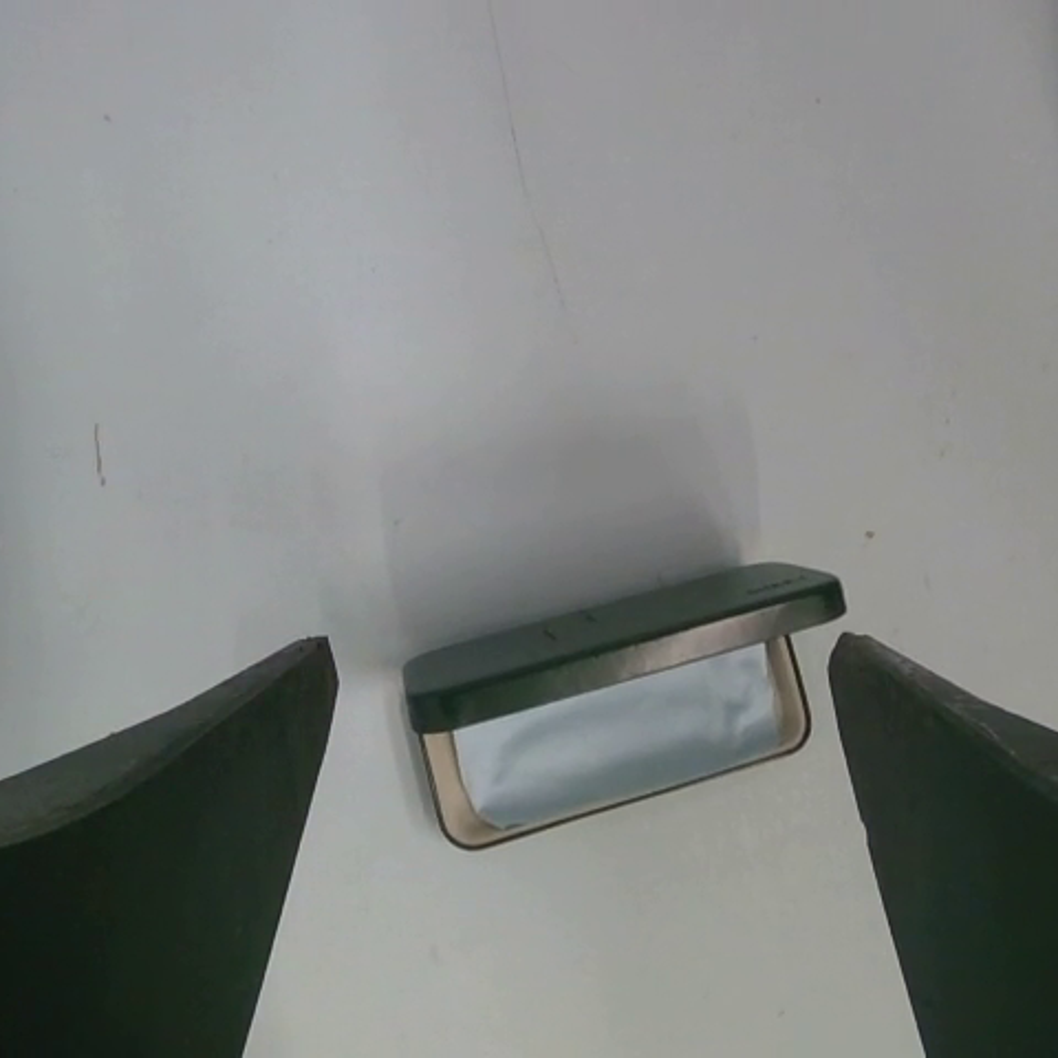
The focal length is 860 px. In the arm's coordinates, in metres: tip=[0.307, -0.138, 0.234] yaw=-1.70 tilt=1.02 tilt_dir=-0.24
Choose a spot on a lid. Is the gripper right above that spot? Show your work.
Lid: pixel (516, 671)
Where the gripper would land: (500, 644)
Gap right in the picture ≈ 0.002 m
Gap up in the picture ≈ -0.010 m
Picture right, in the arm's axes = (cos(yaw), sin(yaw)) = (cos(-1.70), sin(-1.70)) = (-0.129, -0.992)
Picture up, in the arm's axes = (-sin(yaw), cos(yaw)) = (0.992, -0.129)
Move = gap right · picture right + gap up · picture up = 0.002 · (-0.129, -0.992) + (-0.010) · (0.992, -0.129) = (-0.010, -0.001) m
Target = tip + move = (0.307, -0.138) + (-0.010, -0.001) = (0.297, -0.139) m
Length of the move = √((-0.010)² + (-0.001)²) = 0.010 m
Lined up (within 0.02 m)? 0.010 < 0.02, so yes
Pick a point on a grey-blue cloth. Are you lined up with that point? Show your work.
Grey-blue cloth: pixel (666, 728)
Where the gripper would land: (500, 644)
Gap right in the picture ≈ 0.074 m
Gap up in the picture ≈ -0.036 m
Picture right, in the arm's axes = (cos(yaw), sin(yaw)) = (cos(-1.70), sin(-1.70)) = (-0.129, -0.992)
Picture up, in the arm's axes = (-sin(yaw), cos(yaw)) = (0.992, -0.129)
Move = gap right · picture right + gap up · picture up = 0.074 · (-0.129, -0.992) + (-0.036) · (0.992, -0.129) = (-0.045, -0.069) m
Target = tip + move = (0.307, -0.138) + (-0.045, -0.069) = (0.262, -0.207) m
Length of the move = √((-0.045)² + (-0.069)²) = 0.082 m
Lined up (within 0.02 m)? 0.082 ≥ 0.02, so no
